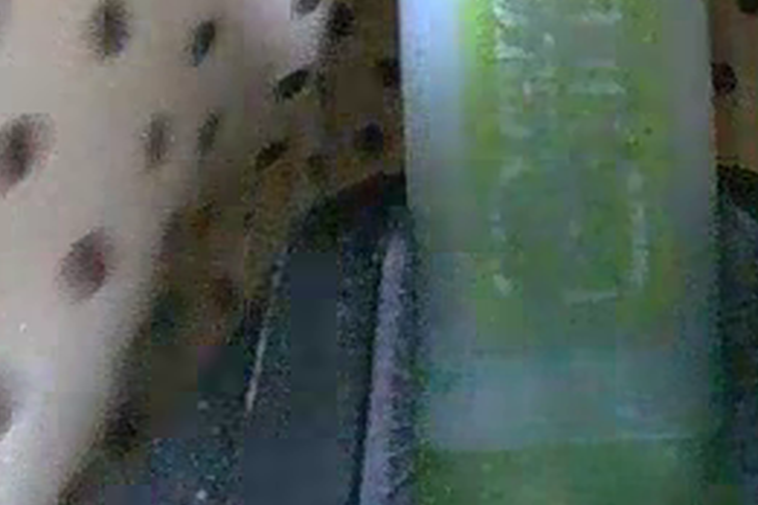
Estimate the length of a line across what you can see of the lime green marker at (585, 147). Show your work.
True size ≈ 2.2 cm
Endpoints: (407, 159), (711, 139)
Size in the image = √((711 − 407)² + (159 − 139)²) = 305 px
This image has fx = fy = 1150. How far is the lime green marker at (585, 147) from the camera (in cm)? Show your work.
Distance from the camera = focal length × true size / size in the image = 1150 × 2.2 / 305 = 8.3 cm
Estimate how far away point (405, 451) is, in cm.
7.2
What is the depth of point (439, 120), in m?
0.081
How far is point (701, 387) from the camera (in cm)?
8.2
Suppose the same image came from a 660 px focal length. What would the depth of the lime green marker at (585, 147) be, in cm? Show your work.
Distance from the camera = focal length × true size / size in the image = 660 × 2.2 / 305 = 4.8 cm
